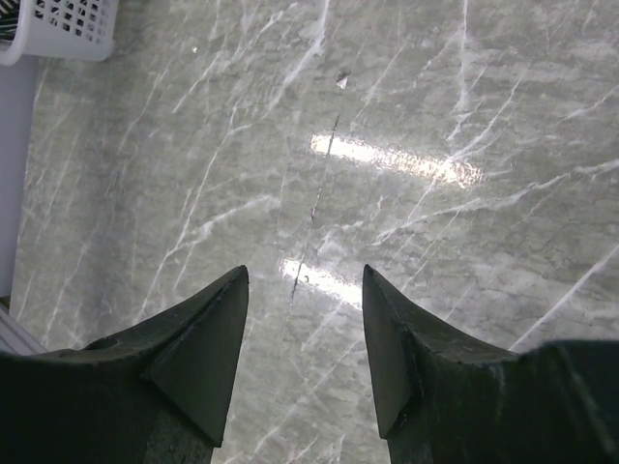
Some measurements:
Q: How far does the camera sit from the basket @ <63, 24>? Use cm.
A: 38.0
Q: the camera and the spot at pixel <136, 316> more than 80 centimetres apart?
A: No
Q: i need the depth for the spot at pixel <215, 262>
Use cm.
A: 36.8
Q: Which one is more in the foreground, the spot at pixel <277, 335> or the spot at pixel <152, 372>?
A: spot at pixel <152, 372>
